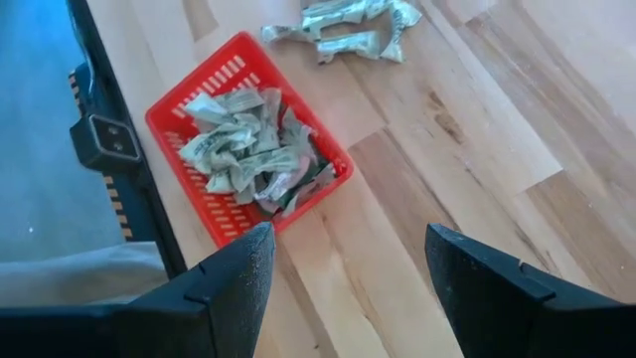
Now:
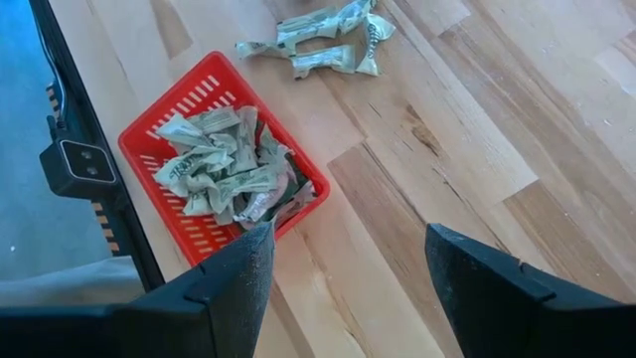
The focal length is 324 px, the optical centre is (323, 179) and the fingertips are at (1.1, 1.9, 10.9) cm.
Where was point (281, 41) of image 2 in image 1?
[306, 25]
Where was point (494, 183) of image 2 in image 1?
[517, 172]
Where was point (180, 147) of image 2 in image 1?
[205, 125]
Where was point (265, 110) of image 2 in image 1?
[289, 93]
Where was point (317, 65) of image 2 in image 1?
[342, 49]
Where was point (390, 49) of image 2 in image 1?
[415, 36]
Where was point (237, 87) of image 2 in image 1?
[262, 68]
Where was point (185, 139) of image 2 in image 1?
[211, 117]
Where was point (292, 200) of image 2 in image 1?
[313, 181]
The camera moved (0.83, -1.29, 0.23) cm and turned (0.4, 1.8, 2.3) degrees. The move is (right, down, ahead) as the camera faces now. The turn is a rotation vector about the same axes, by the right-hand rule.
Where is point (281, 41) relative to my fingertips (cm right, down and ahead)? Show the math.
Same point in image 1: (306, 25)
Lens distortion: small
Corrected for the turn = (306, 25) rotated by (-0.4, -1.8, -2.3) degrees = (290, 28)
Disparity in y = 28 - 41 = -13 px
Pixels from centre = 28 - 179 = -151 px
Depth = (focal length * move down - pixels from centre * move ahead) / disparity = (324 * (-1.29) - (-151) * 0.23) / (-13) = (-417.96 - (-34.73)) / (-13) = -383.23 / (-13) = 29.5 cm
Right of the camera: about -3.9 cm
Down from the camera: about -12.7 cm
Offset = (right, down, depth) - fingertips = (-3.9, -12.7, 29.5) - (1.1, 1.9, 10.9) = (-5.0, -14.6, 18.6) cm
Between the fingers? no
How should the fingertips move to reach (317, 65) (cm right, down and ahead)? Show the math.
Same point in image 1: (342, 49)
Lens distortion: small
Corrected for the turn = (342, 49) rotated by (-0.4, -1.8, -2.3) degrees = (327, 51)
Disparity in y = 51 - 65 = -14 px
Pixels from centre = 51 - 179 = -128 px
Depth = (focal length * move down - pixels from centre * move ahead) / disparity = (324 * (-1.29) - (-128) * 0.23) / (-14) = (-417.96 - (-29.44)) / (-14) = -388.52 / (-14) = 27.8 cm
Right of the camera = (x - centre x) * depth / focal length = (317 - 323) * 27.8 / 324 = -0.5 cm
Down from the camera = (y - centre y) * depth / focal length = (65 - 179) * 27.8 / 324 = -9.8 cm
Offset = (right, down, depth) - fingertips = (-0.5, -9.8, 27.8) - (1.1, 1.9, 10.9) = (-1.6, -11.7, 16.9) cm
Between the fingers? no
